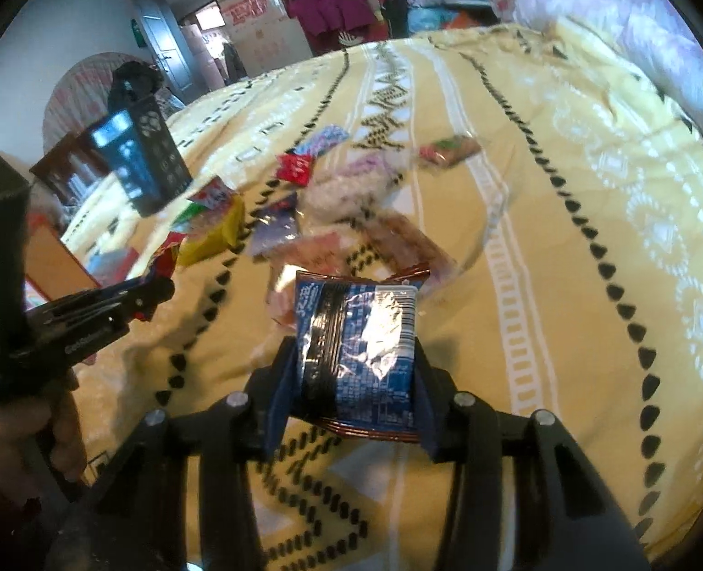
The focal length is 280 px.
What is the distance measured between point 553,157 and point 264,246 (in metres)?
0.31

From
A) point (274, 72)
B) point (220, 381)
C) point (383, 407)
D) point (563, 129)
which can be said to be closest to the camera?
point (383, 407)

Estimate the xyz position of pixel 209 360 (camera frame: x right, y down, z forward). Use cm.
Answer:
(-10.7, 5.7, 19.0)

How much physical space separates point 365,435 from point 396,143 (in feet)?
1.04

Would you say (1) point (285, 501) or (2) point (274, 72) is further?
(2) point (274, 72)

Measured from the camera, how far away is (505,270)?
0.567 ft

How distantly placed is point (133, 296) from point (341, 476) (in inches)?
6.74

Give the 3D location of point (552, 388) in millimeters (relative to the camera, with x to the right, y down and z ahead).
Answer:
(108, 56, 115)

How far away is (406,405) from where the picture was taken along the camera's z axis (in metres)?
0.10

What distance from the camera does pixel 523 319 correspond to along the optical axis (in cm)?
14.8

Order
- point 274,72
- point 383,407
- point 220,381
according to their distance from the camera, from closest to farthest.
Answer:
point 383,407 → point 220,381 → point 274,72

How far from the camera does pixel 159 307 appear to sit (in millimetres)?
240

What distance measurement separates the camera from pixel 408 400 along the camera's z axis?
0.320 ft

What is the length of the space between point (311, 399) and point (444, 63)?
0.72 meters

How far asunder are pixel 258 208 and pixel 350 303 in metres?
0.23

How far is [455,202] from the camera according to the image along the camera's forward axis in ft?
0.72

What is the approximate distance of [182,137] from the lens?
61.3 cm

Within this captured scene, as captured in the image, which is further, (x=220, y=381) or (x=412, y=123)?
(x=412, y=123)

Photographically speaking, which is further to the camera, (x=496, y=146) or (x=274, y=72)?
(x=274, y=72)

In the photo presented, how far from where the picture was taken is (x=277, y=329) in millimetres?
194

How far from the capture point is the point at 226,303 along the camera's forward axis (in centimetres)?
22.2

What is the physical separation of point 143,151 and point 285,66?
138.3cm

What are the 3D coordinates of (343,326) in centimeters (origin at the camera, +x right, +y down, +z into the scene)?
(-0.3, 1.6, 11.1)
